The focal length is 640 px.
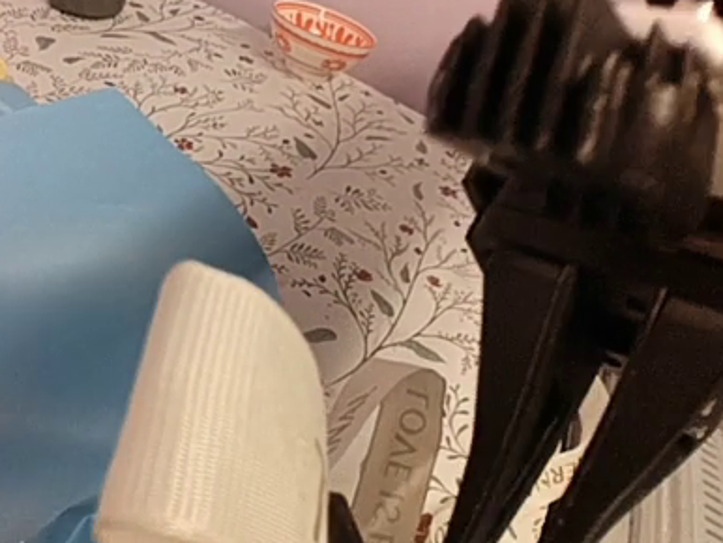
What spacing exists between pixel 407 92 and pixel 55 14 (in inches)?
15.96

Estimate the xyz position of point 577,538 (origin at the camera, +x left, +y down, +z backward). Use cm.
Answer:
(-4.7, 5.7, -12.4)

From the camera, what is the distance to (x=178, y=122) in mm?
471

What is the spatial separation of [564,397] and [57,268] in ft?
0.45

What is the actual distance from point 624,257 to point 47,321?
0.14 meters

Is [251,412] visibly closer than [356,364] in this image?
Yes

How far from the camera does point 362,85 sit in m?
0.68

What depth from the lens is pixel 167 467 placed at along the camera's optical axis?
6.4 cm

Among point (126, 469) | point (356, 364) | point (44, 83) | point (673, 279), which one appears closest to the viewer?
point (126, 469)

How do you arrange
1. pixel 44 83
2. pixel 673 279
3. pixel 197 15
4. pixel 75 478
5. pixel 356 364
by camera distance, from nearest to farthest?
pixel 673 279 → pixel 75 478 → pixel 356 364 → pixel 44 83 → pixel 197 15

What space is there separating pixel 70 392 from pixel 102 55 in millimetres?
434

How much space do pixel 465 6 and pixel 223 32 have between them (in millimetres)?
272

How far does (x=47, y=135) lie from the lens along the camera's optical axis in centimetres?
16.6

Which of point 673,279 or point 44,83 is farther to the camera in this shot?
point 44,83

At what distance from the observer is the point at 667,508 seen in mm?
348

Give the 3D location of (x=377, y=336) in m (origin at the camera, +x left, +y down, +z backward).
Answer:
(-0.009, 0.038, -0.374)

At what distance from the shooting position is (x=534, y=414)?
0.14m

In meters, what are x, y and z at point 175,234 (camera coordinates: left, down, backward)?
(0.053, -0.010, -0.176)

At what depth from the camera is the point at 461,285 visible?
1.476 feet

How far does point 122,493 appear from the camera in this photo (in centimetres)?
6.2

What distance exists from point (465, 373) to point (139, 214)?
0.25 m

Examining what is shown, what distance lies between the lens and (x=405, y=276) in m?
0.43

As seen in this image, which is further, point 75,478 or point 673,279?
point 75,478
